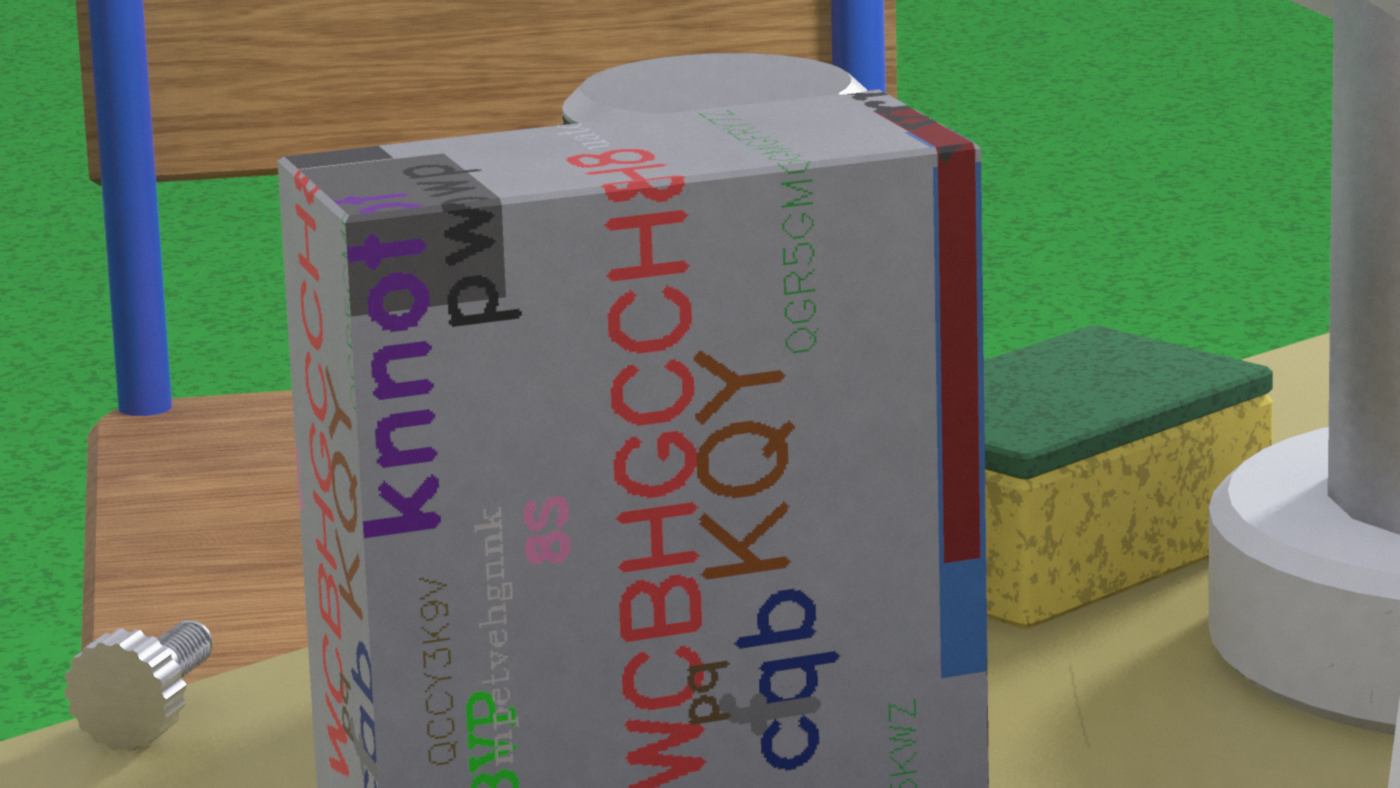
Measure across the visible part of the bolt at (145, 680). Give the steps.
Real span: about 2.3 cm
Opposite edges: (82, 650), (184, 700)
Span in the image = sqrt((184 - 82)^2 + (700 - 650)^2) = 114 px
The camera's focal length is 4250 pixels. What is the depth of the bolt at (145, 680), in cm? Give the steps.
Depth = focal length * real span / span in the image = 4250 * 2.3 / 114 = 85.7 cm
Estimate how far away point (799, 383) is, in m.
0.606
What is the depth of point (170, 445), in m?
2.156
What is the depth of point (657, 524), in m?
0.605
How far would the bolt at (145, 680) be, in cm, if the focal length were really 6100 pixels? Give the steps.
Depth = focal length * real span / span in the image = 6100 * 2.3 / 114 = 123.1 cm
